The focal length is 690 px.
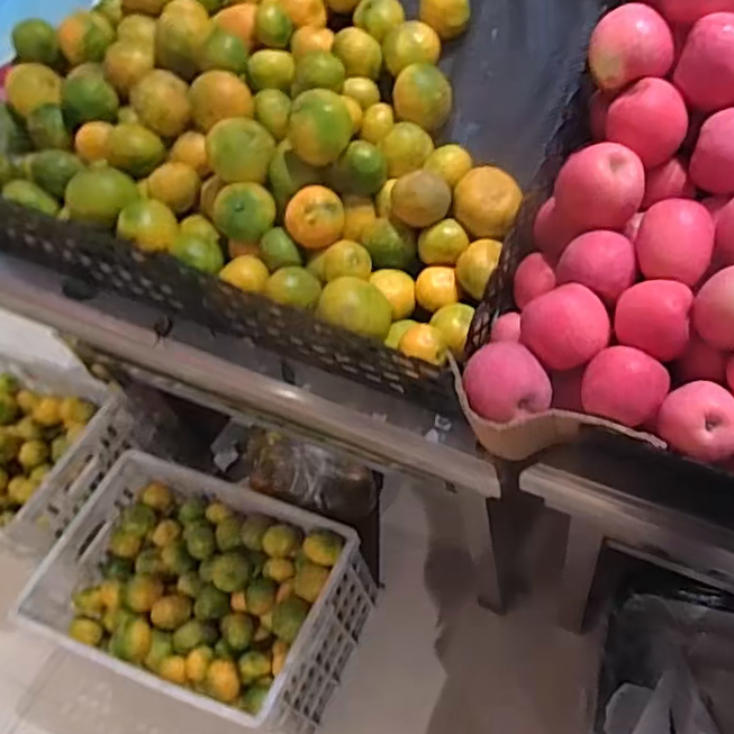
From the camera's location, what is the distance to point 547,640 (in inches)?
50.68

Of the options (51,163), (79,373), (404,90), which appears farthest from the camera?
(79,373)

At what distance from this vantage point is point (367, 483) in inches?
61.32

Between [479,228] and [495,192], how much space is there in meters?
0.043

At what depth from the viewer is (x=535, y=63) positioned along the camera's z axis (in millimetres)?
850

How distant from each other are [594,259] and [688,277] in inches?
3.53

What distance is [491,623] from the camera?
137.8 cm

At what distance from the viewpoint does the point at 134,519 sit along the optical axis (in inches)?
56.38

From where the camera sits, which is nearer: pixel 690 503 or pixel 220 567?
pixel 690 503

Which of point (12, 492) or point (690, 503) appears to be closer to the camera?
point (690, 503)

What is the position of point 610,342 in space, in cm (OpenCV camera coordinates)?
(23.6, -2.3, 63.1)

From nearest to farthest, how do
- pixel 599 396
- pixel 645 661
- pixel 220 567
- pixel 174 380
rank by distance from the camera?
pixel 599 396
pixel 645 661
pixel 220 567
pixel 174 380

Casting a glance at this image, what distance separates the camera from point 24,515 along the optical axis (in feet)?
4.554

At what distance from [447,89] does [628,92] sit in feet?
0.815

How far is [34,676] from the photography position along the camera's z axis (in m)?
1.491

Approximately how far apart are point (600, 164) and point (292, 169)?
0.360 metres

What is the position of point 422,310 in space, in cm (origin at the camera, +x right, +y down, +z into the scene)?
(7.3, -6.3, 83.0)

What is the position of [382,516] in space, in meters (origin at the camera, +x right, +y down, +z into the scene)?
(0.048, 0.353, 1.582)

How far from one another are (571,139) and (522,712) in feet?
3.363

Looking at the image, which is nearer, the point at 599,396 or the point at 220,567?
the point at 599,396

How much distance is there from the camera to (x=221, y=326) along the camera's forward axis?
0.920 metres

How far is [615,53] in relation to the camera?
25.73 inches

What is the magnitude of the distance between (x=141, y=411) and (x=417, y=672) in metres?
0.799
